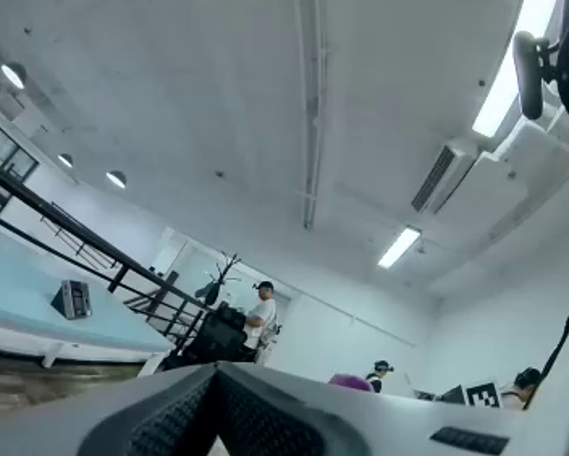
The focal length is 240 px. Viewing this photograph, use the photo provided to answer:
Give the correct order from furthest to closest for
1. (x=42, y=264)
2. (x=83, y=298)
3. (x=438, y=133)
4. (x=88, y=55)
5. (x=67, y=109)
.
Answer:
(x=67, y=109)
(x=88, y=55)
(x=438, y=133)
(x=42, y=264)
(x=83, y=298)

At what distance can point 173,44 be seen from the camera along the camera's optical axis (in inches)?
102.79

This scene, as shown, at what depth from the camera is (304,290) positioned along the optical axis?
15.851ft

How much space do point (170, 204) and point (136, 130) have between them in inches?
76.55

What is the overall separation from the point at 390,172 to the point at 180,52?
127.59 inches

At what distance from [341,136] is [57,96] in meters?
6.366

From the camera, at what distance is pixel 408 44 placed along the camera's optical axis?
6.282 ft

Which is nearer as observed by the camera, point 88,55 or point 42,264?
point 42,264

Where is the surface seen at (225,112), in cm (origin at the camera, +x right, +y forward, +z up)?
(-84.0, 348.9, 179.6)

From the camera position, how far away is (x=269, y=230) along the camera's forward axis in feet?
17.446

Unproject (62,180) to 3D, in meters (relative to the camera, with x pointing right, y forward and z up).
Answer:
(-6.701, 5.456, 1.604)

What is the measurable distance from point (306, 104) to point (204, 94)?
5.317 ft

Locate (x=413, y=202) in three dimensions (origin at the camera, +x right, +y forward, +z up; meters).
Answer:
(1.384, 2.603, 0.269)

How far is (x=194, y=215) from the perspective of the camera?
541.7cm

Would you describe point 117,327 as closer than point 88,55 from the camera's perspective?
Yes

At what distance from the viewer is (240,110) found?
3.394 metres

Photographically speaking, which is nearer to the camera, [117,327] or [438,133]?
[117,327]

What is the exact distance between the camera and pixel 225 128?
12.400 feet

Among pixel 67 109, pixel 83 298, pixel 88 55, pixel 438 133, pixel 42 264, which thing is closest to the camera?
pixel 83 298

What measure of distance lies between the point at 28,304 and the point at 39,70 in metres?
6.433

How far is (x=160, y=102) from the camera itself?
359.6 centimetres

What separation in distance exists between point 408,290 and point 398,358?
1.329 meters

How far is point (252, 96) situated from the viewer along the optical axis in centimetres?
310.0
